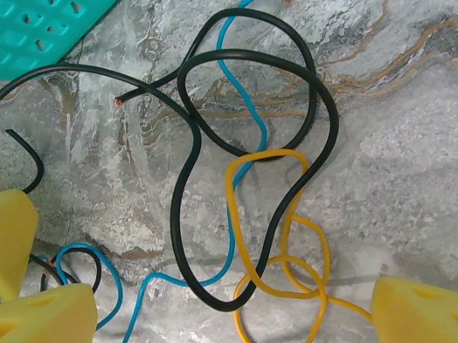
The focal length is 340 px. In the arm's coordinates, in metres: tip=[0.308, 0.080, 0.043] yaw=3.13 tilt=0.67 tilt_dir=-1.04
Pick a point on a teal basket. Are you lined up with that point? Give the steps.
Teal basket: at (21, 10)
Going straight down, the gripper lands at: (256, 282)
Error right in the image ~ -0.072 m
Error up in the image ~ 0.094 m
Image right, in the arm's axes = (cos(yaw), sin(yaw)) = (cos(3.13), sin(3.13)) = (-1.000, 0.012)
Image up, in the arm's axes = (-sin(yaw), cos(yaw)) = (-0.012, -1.000)
Move = error right * image right + error up * image up = -0.072 * (-1.000, 0.012) + 0.094 * (-0.012, -1.000) = (0.071, -0.095) m
Target = tip + move = (0.308, 0.080) + (0.071, -0.095) = (0.379, -0.015) m
Distance to move = sqrt(0.071**2 + (-0.095)**2) = 0.119 m
Lined up (within 0.02 m)? 0.119 >= 0.02, so no
